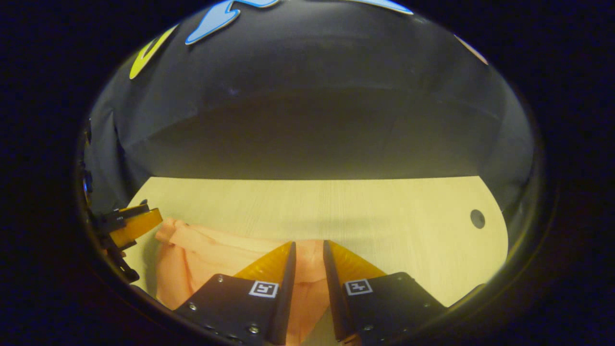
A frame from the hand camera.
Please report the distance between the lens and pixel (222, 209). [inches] I'd say 10.3 inches.
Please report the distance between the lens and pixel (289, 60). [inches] I'd say 5.3 inches.
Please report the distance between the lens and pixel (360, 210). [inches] I'd say 9.3 inches.
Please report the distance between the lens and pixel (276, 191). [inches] I'd say 11.4 inches.
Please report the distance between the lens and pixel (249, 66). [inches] I'd say 5.5 inches.
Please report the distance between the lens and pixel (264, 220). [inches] I'd say 9.4 inches.
